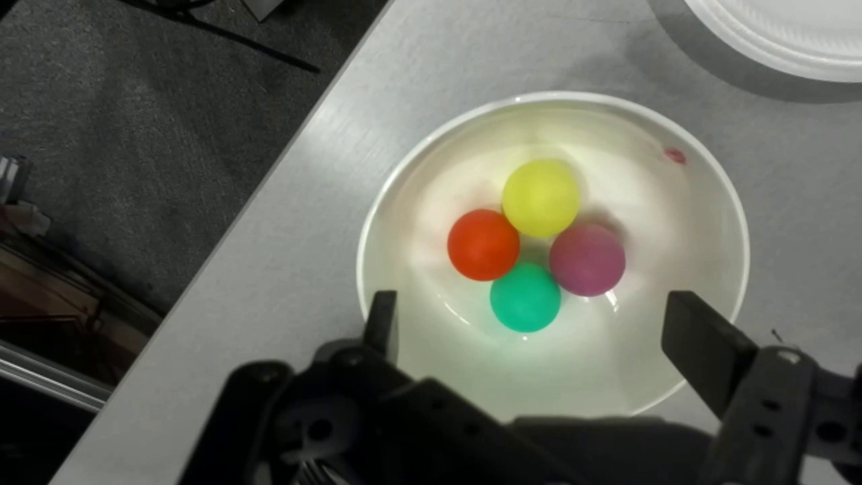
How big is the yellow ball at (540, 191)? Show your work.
Real size ≈ 4.0 cm
Edges: (540, 159), (540, 238)
Size in pixels = 238 - 159 = 79 px
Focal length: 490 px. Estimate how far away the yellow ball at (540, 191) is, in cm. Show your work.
Distance from the camera = focal length * real size / size in pixels = 490 * 4.0 / 79 = 24.8 cm
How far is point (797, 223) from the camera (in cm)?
28.1
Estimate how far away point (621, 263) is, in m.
0.258
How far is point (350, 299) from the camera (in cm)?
32.9
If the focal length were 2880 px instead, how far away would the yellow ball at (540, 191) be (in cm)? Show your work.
Distance from the camera = focal length * real size / size in pixels = 2880 * 4.0 / 79 = 145.8 cm
